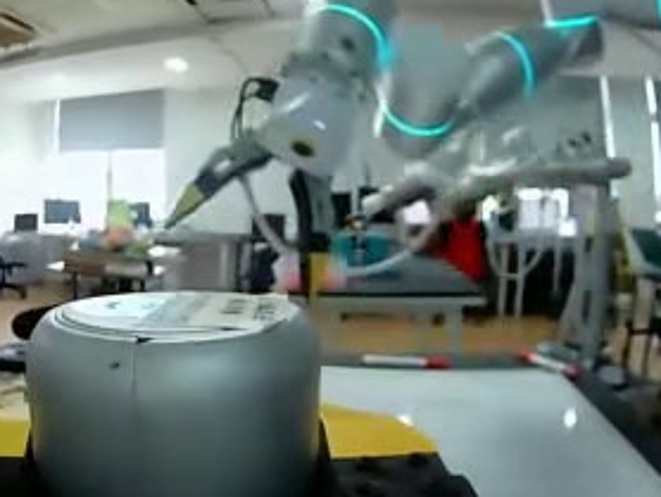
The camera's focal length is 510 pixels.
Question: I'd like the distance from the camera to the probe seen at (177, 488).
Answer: It's about 0.07 metres away.

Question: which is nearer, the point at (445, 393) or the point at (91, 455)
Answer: The point at (91, 455) is closer to the camera.

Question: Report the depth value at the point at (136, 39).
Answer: I'd estimate 3.91 metres.

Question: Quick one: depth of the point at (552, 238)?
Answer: Roughly 4.50 metres.

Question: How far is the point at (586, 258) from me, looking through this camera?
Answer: It's roughly 2.19 metres from the lens.

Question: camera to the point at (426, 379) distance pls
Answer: Roughly 0.73 metres.

